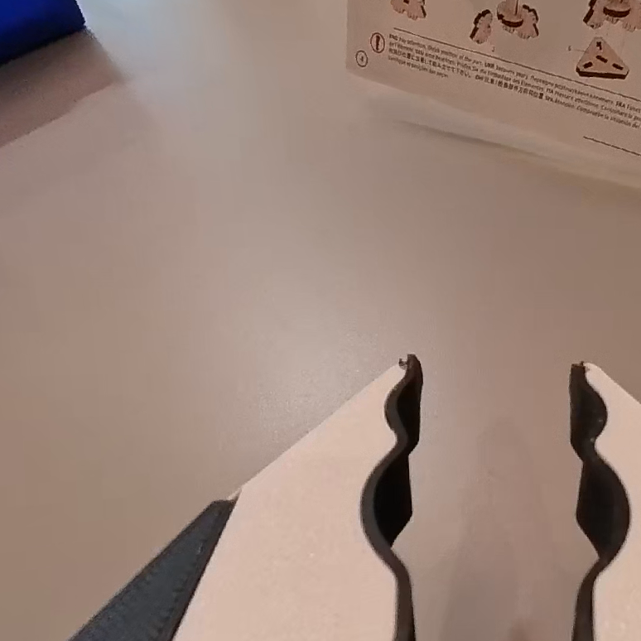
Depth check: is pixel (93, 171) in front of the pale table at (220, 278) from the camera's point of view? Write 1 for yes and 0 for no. 0
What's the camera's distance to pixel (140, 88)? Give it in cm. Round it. Approx. 41 centimeters.
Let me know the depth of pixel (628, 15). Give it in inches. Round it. Approx. 10 inches.
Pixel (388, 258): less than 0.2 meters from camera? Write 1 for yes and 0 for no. 0
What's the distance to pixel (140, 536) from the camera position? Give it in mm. Approx. 211 millimeters.
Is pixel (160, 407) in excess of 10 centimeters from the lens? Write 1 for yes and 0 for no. 1
